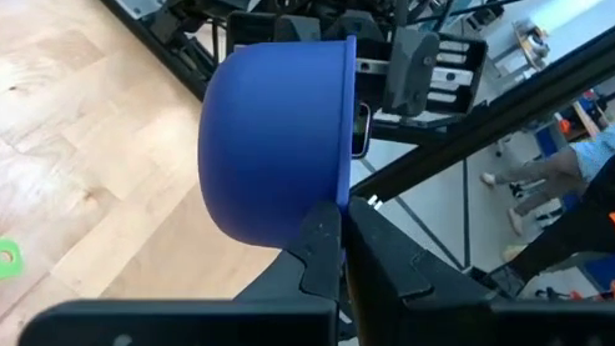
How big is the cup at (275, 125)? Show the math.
Actual span ~ 6.3 cm
Edge pixels: (270, 246), (280, 43)
Apparent span = sqrt((280 - 270)**2 + (246 - 43)**2) = 203 px
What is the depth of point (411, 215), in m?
2.689
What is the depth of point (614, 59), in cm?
39.8
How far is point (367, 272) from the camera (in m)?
0.074
